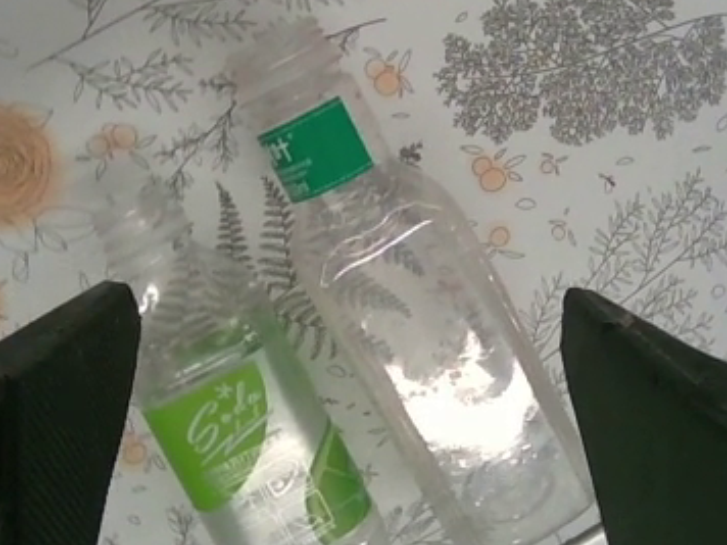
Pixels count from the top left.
Planning a pinch grasp on the green label at (317, 152): how wide is it, in millimetres? Leave out the unit.
Answer:
32
Depth to the green label at (317, 152), please. Give it in millimetres. Leave out the unit.
Answer:
270
